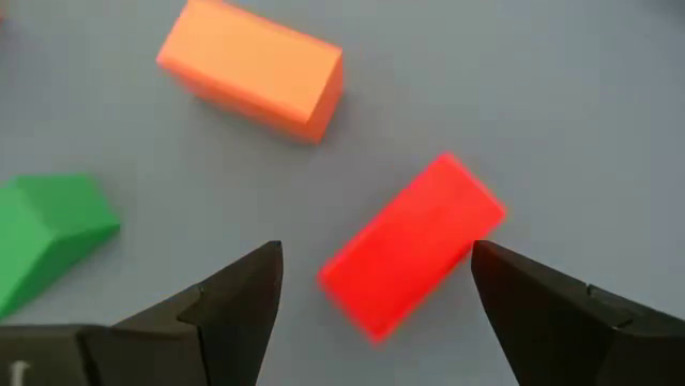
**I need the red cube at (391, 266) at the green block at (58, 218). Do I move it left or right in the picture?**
left

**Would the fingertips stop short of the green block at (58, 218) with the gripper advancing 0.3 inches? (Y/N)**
Y

